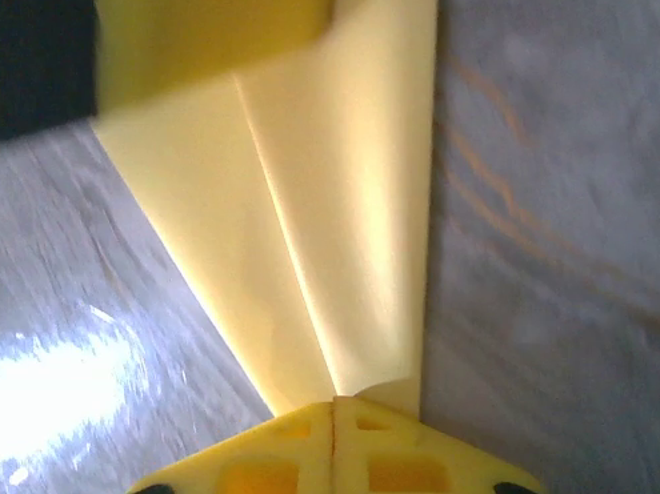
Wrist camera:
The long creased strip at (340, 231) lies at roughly 3.4 inches from the camera.
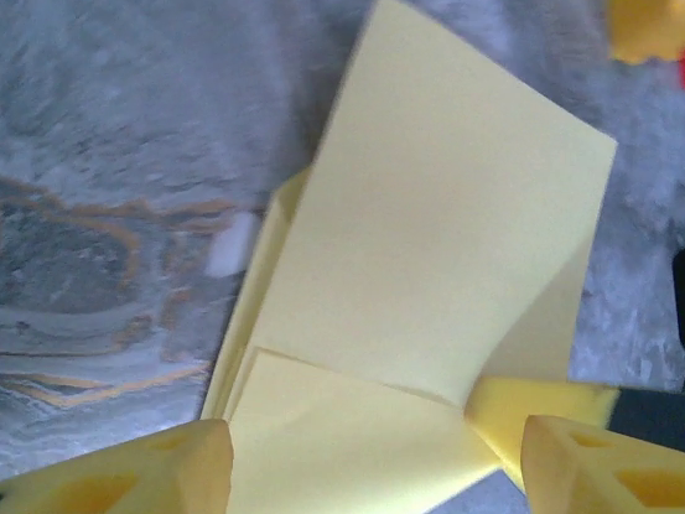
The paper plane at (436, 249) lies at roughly 5.7 inches from the camera.
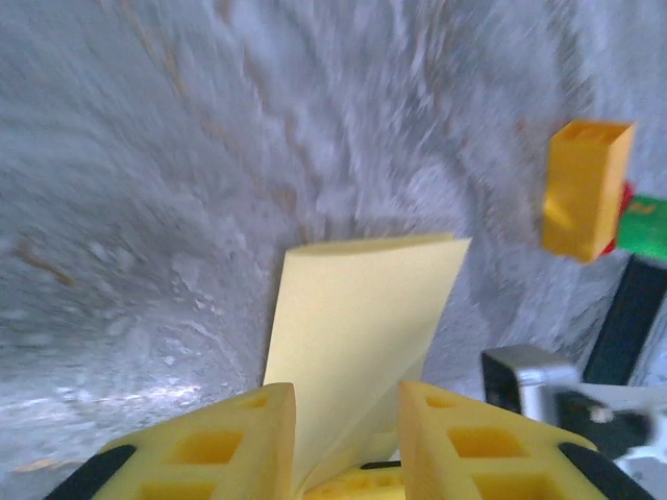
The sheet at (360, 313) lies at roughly 6.2 inches from the camera.
